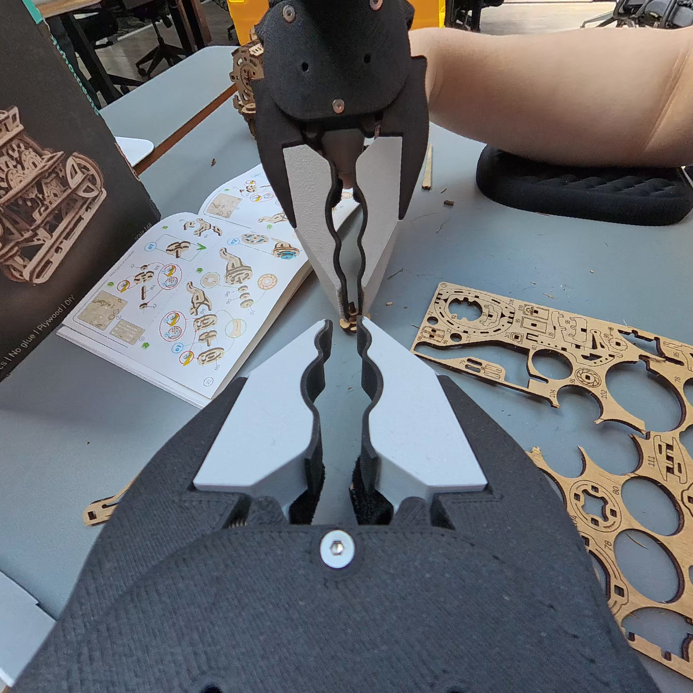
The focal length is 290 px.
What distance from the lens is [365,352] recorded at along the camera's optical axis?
4.20 inches

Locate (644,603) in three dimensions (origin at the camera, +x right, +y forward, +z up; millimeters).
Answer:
(124, 120, -107)

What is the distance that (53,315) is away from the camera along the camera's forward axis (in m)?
0.210

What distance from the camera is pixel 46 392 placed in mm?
186

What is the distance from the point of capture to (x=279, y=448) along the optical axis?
0.236ft

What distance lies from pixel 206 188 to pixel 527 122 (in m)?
0.307

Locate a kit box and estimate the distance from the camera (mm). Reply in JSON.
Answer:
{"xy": [48, 187], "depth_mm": 190}

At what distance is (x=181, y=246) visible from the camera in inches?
9.25

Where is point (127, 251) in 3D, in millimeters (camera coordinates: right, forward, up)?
(-177, 236, 77)

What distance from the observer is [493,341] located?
19.3cm

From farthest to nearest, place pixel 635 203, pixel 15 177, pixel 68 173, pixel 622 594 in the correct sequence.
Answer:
1. pixel 635 203
2. pixel 68 173
3. pixel 15 177
4. pixel 622 594

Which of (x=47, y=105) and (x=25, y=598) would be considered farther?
(x=47, y=105)

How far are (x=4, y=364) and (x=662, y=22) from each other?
3652 millimetres

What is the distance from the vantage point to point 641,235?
0.823 feet

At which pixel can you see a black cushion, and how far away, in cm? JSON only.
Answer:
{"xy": [581, 191], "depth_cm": 25.5}

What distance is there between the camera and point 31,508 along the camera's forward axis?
0.494 feet

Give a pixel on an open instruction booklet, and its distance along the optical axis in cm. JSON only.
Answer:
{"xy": [187, 292], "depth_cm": 21.5}

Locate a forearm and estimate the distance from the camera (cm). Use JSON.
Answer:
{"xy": [562, 94], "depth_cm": 22.4}

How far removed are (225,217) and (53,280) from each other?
0.139 metres

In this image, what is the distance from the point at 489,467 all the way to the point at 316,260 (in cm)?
14.7

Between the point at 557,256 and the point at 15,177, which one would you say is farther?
the point at 557,256
